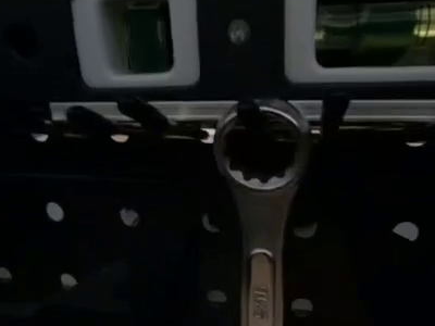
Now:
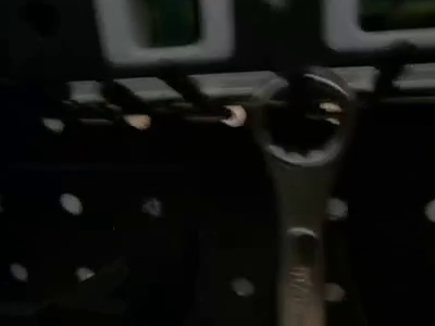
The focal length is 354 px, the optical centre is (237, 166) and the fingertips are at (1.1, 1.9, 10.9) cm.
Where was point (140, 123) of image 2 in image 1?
[119, 137]
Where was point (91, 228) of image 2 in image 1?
[76, 233]
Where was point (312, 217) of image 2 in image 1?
[271, 237]
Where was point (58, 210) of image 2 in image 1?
[44, 216]
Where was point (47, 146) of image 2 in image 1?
[33, 156]
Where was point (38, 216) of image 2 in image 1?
[26, 221]
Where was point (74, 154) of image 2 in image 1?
[58, 165]
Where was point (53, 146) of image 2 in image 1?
[39, 156]
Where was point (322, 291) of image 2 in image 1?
[283, 307]
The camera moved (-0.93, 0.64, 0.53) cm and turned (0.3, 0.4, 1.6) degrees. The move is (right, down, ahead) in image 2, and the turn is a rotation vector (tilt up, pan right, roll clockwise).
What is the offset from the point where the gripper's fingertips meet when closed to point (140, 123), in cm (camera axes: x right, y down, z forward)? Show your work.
Same point in image 1: (119, 137)
Lens distortion: small
Without the rotation = (119, 137) rotated by (-0.3, -0.4, -1.6) degrees = (116, 142)
Disparity in x = 116 - 140 = -24 px
Pixels from centre = 116 - 237 = -121 px
Depth = (focal length * move right - pixels from centre * move ahead) / disparity = (354 * (-0.93) - (-121) * 0.53) / (-24) = (-329.22 - (-64.13)) / (-24) = -265.09 / (-24) = 11.0 cm
Right of the camera = (x - centre x) * depth / focal length = (140 - 237) * 11.0 / 354 = -3.0 cm
Down from the camera = (y - centre y) * depth / focal length = (123 - 166) * 11.0 / 354 = -1.3 cm
Offset = (right, down, depth) - fingertips = (-3.0, -1.3, 11.0) - (1.1, 1.9, 10.9) = (-4.1, -3.2, 0.1) cm
Between the fingers? no
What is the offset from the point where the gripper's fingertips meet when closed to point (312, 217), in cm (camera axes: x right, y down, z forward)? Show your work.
Same point in image 1: (271, 237)
Lens distortion: small
Without the rotation = (271, 237) rotated by (-0.3, -0.4, -1.6) degrees = (271, 238)
Disparity in x = 271 - 312 = -41 px
Pixels from centre = 271 - 237 = 34 px
Depth = (focal length * move right - pixels from centre * move ahead) / disparity = (354 * (-0.93) - 34 * 0.53) / (-41) = (-329.22 - 18.02) / (-41) = -347.24 / (-41) = 8.5 cm
Right of the camera = (x - centre x) * depth / focal length = (312 - 237) * 8.5 / 354 = 1.8 cm
Down from the camera = (y - centre y) * depth / focal length = (217 - 166) * 8.5 / 354 = 1.2 cm
Offset = (right, down, depth) - fingertips = (1.8, 1.2, 8.5) - (1.1, 1.9, 10.9) = (0.7, -0.7, -2.4) cm
Between the fingers? maybe
